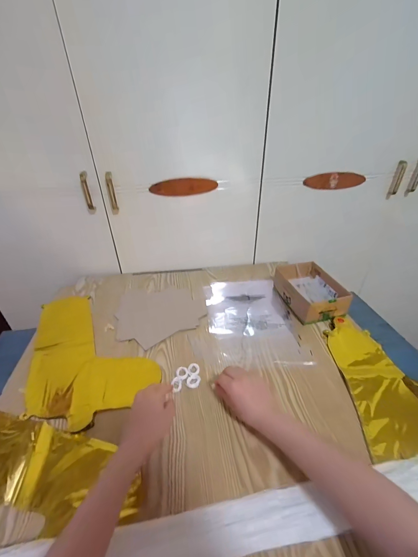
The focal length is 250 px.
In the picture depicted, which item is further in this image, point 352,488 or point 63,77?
point 63,77

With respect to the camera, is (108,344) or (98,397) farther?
(108,344)

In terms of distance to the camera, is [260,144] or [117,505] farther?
[260,144]

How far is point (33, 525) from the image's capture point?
0.332 metres

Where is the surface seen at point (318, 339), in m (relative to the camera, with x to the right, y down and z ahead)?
(0.263, 0.146, 0.602)

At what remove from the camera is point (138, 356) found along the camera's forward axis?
563 millimetres

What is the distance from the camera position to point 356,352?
0.565 metres

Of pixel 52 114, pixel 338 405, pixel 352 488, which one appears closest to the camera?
pixel 352 488

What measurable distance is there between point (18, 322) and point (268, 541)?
1.034 meters

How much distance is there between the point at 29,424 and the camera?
17.20 inches

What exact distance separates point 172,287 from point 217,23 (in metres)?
0.653

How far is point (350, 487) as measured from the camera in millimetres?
295

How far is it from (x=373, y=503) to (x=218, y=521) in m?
0.185

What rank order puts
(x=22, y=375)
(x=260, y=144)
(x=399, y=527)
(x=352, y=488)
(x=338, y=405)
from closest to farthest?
(x=399, y=527)
(x=352, y=488)
(x=338, y=405)
(x=22, y=375)
(x=260, y=144)

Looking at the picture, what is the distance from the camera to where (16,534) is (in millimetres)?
327

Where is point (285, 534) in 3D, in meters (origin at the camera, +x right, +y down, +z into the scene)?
(0.096, 0.321, 0.314)

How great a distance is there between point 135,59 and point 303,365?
31.59 inches

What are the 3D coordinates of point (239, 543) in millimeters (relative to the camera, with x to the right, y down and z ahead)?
(37, 323, 306)

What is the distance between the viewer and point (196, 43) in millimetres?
584

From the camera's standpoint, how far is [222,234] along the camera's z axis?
83.3cm

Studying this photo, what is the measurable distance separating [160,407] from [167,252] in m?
0.535

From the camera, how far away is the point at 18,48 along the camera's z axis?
51.0 centimetres

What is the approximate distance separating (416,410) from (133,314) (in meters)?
0.643
